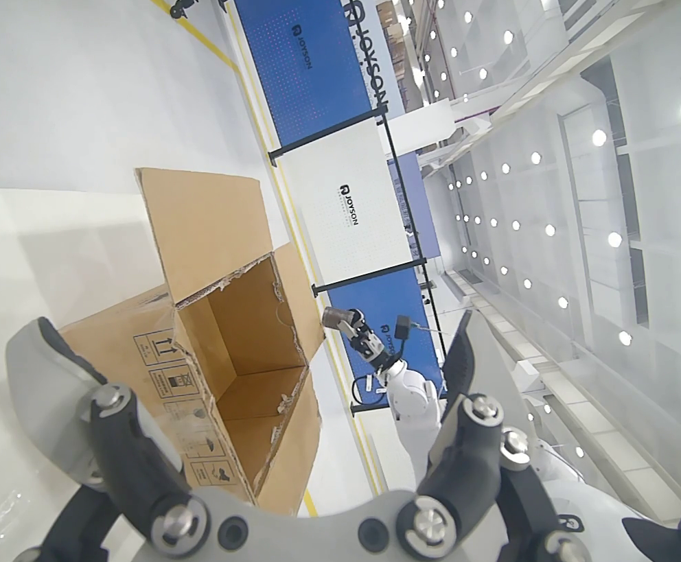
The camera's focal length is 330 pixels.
In this image, the depth of the box @ (228, 326) is roughly 0.61 m.
From the camera, pixel (458, 42) is more distant than pixel (316, 277) by 3.04 m.
The scene depth at pixel (60, 383) is 0.07 m.
Comparing how far pixel (577, 449) and pixel (552, 269) are from the camera, the farther is pixel (552, 269).
The scene depth at pixel (539, 319) is 6.90 m.
